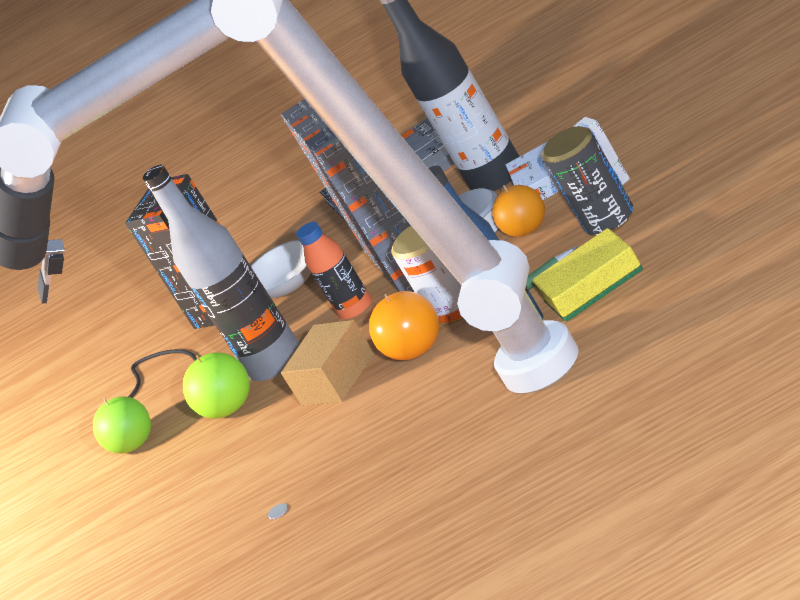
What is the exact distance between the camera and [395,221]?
4.226 metres

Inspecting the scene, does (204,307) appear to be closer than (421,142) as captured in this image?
Yes

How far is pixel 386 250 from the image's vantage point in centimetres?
423.6

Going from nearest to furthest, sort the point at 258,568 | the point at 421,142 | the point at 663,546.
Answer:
the point at 663,546
the point at 258,568
the point at 421,142

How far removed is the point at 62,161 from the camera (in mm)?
5102

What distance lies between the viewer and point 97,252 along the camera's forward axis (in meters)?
4.797

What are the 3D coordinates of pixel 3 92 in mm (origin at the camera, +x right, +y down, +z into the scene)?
(-619, -324, 5425)

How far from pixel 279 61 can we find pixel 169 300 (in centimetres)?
87.4

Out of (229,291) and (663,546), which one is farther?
(229,291)

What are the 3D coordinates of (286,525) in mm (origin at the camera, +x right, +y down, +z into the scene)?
(-130, 258, 3975)

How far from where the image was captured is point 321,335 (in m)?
4.175

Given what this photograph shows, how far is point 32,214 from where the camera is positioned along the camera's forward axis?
3.882 metres

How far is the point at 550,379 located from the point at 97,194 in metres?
1.209

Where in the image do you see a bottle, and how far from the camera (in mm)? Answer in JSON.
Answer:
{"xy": [333, 272], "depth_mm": 4258}

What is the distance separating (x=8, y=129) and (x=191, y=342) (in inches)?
28.53

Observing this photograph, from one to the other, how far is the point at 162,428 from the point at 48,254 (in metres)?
0.403

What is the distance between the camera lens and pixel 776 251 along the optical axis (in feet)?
12.887

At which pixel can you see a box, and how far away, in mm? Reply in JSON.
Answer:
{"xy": [327, 363], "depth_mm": 4122}

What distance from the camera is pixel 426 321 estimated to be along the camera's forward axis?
409.7cm
